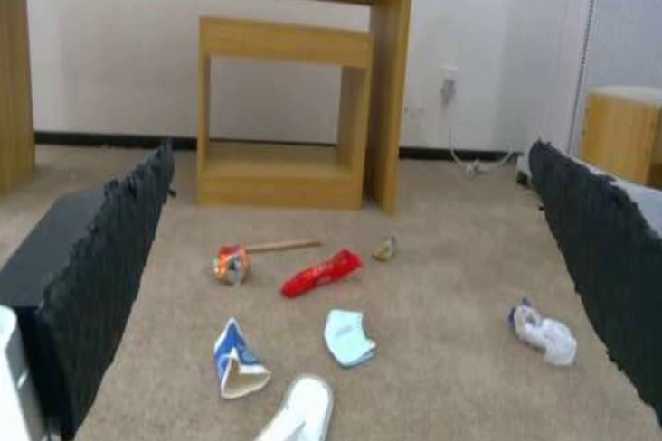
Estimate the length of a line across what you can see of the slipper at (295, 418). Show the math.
Physical size: about 8.4 cm
Edges: (280, 408), (324, 438)
Size in pixels = sqrt((324 - 280)^2 + (438 - 408)^2) = 53 px
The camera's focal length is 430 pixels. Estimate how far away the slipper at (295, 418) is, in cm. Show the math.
Depth = focal length * physical size / size in pixels = 430 * 8.4 / 53 = 68.2 cm
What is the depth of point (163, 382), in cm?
78.4
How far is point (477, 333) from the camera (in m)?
1.00
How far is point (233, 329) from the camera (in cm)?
84.4
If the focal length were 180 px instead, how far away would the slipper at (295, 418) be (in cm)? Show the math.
Depth = focal length * physical size / size in pixels = 180 * 8.4 / 53 = 28.5 cm
